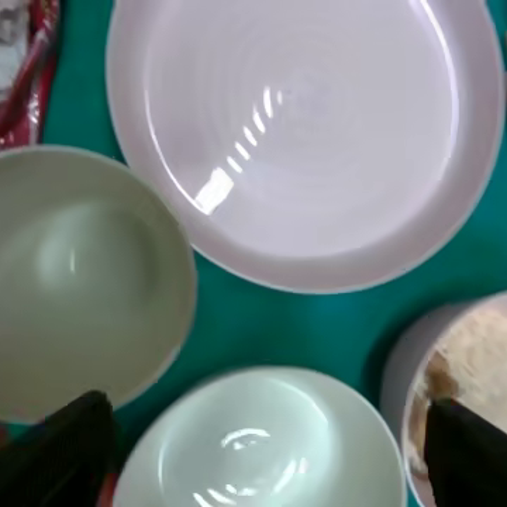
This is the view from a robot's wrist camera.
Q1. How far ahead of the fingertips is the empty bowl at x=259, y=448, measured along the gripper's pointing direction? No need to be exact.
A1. Approximately 0.09 metres.

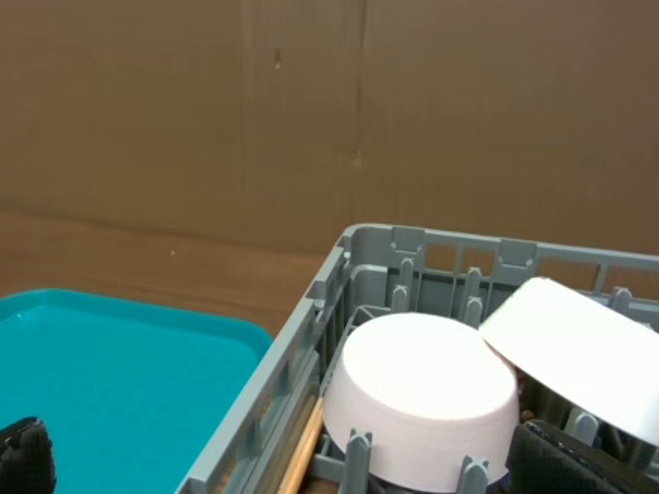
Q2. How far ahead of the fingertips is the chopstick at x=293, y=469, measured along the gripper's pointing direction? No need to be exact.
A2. Approximately 0.14 metres.

